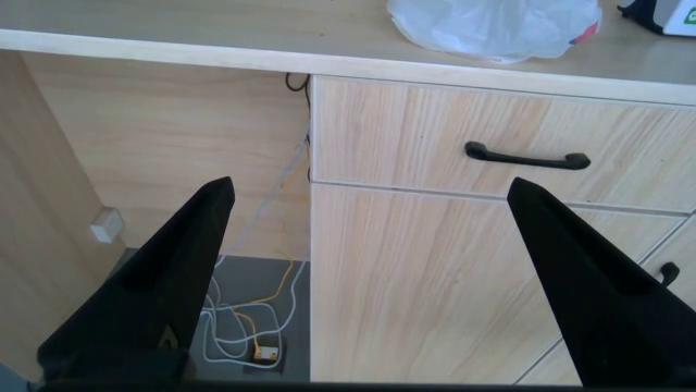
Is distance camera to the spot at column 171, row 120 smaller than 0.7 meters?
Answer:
no
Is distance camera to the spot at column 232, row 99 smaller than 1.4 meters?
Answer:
yes
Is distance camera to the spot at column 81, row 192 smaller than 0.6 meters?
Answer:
no
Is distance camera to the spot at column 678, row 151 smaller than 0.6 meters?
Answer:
yes
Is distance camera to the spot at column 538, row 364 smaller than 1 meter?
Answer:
yes
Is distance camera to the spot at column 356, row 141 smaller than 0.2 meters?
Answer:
no
